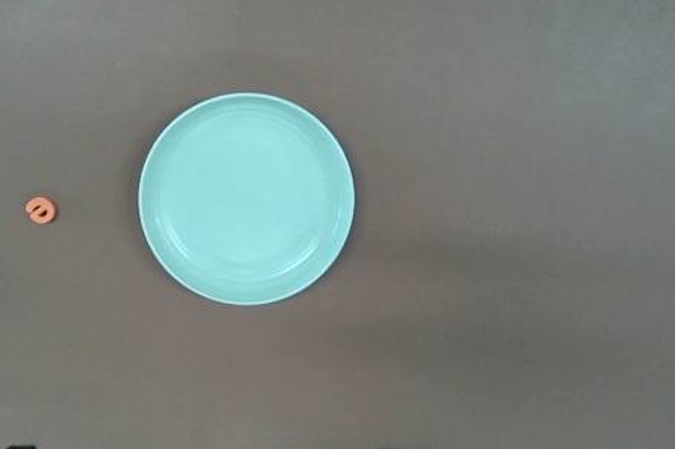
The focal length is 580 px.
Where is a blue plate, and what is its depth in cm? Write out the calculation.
Pixel: (246, 189)
Edge pixels: (139, 199), (353, 199)
Apparent size = 353 - 139 = 214 px
True size: about 19.8 cm
Depth = focal length * true size / apparent size = 580 * 19.8 / 214 = 53.7 cm
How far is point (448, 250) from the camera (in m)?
0.572
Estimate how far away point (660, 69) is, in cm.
52.6
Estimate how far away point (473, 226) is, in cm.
56.6
